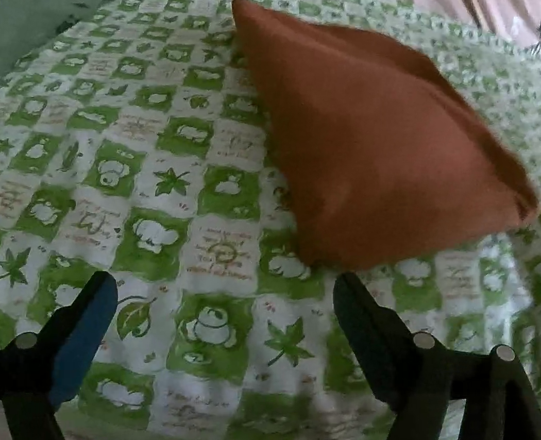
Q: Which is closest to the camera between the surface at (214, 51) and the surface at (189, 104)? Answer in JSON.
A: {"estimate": "surface at (189, 104)"}
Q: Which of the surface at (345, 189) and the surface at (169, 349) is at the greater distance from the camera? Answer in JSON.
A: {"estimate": "surface at (345, 189)"}
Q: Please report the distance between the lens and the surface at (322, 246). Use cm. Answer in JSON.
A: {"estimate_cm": 16.5}
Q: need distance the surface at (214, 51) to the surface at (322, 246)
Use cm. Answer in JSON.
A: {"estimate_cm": 26.8}
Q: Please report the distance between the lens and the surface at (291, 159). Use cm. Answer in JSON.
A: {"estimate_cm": 19.2}
